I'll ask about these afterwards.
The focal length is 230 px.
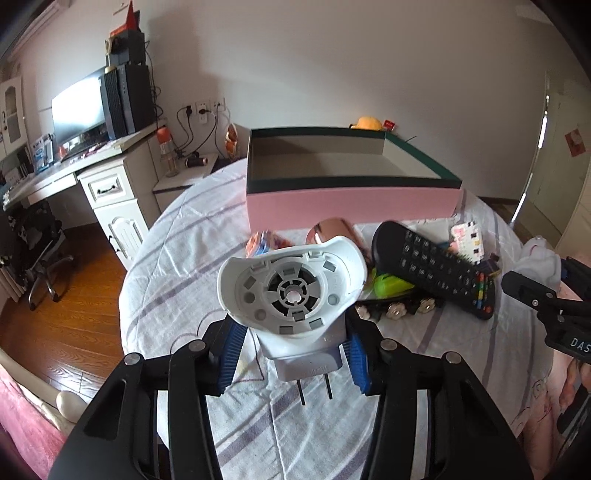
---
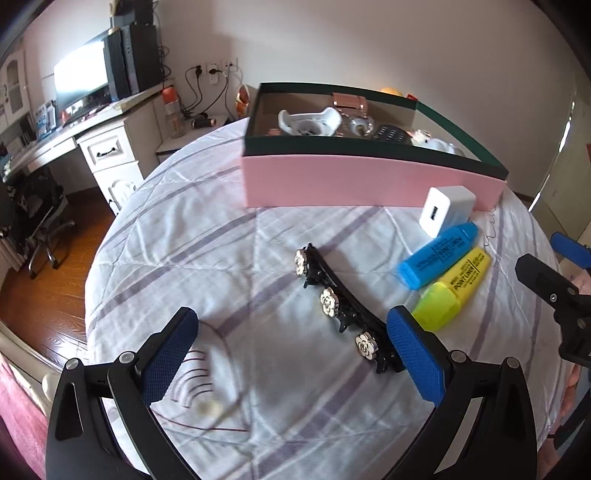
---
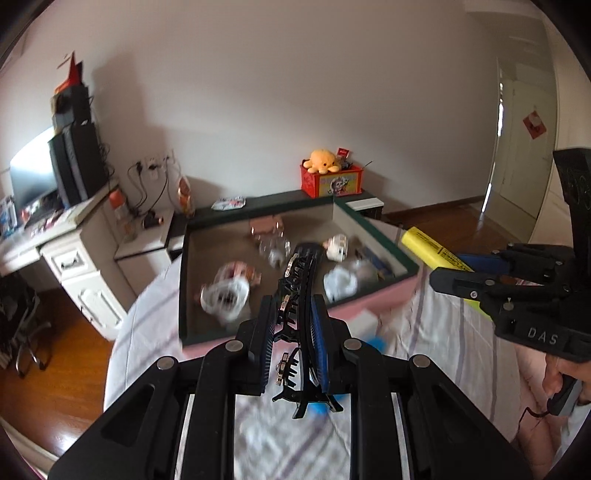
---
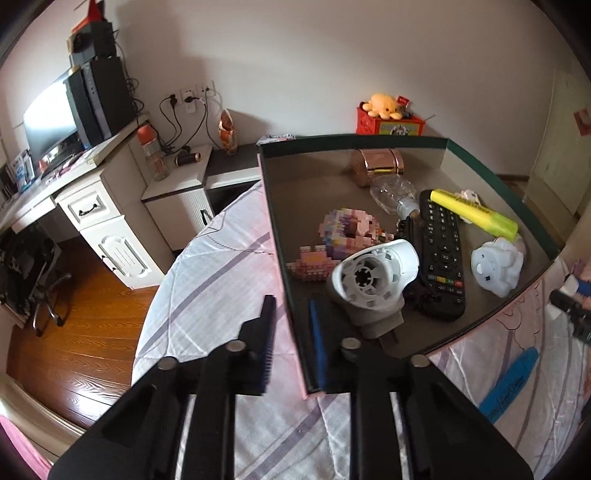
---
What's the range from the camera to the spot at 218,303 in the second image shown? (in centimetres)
Roughly 11.9 centimeters

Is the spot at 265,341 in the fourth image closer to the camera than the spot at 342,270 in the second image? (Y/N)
Y

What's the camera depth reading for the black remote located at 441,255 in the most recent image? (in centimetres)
Roughly 16.3 centimeters

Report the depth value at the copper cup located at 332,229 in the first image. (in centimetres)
Roughly 18.0 centimeters

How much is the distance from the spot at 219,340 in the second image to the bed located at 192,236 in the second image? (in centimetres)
Roughly 7.8 centimeters

